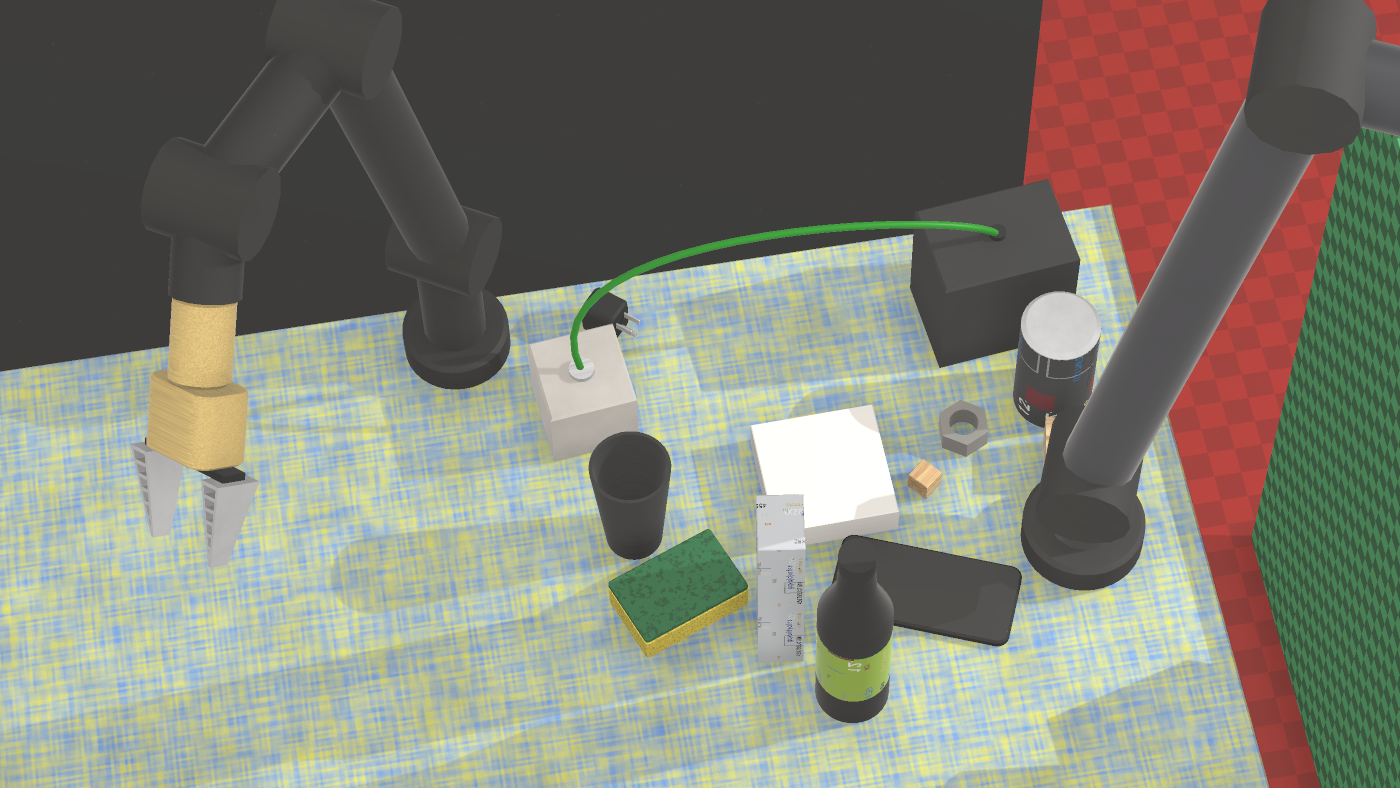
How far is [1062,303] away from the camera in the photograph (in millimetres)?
3038

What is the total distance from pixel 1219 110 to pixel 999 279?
3.797 feet

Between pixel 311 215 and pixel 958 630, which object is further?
pixel 311 215

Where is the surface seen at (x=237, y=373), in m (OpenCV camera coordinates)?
(-0.396, -0.018, 3.159)

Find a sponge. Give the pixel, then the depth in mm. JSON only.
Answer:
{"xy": [678, 593], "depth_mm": 3006}

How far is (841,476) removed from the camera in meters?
3.063

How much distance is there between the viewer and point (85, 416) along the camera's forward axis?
314.0 cm

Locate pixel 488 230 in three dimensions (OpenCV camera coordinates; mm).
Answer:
(-172, -133, 3005)

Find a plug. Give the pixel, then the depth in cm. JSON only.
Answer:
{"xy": [609, 314], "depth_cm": 314.0}

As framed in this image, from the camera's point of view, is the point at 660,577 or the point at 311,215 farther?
the point at 311,215

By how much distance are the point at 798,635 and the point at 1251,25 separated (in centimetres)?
147.7

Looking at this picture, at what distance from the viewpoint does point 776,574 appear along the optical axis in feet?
9.444

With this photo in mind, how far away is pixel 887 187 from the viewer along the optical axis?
370.1 cm

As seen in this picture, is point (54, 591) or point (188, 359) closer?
point (188, 359)

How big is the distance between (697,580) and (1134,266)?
3.819ft

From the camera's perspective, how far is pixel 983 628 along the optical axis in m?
3.014

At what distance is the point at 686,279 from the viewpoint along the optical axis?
3.201 metres

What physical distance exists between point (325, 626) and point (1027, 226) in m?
0.670

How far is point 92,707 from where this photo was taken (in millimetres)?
3000
